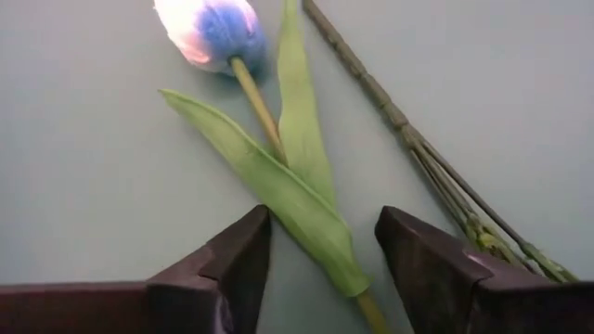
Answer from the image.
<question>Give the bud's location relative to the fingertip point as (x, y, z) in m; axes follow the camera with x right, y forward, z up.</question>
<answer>(-0.041, -0.007, 0.067)</answer>
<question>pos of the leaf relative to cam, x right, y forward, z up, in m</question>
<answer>(-0.007, 0.103, -0.006)</answer>
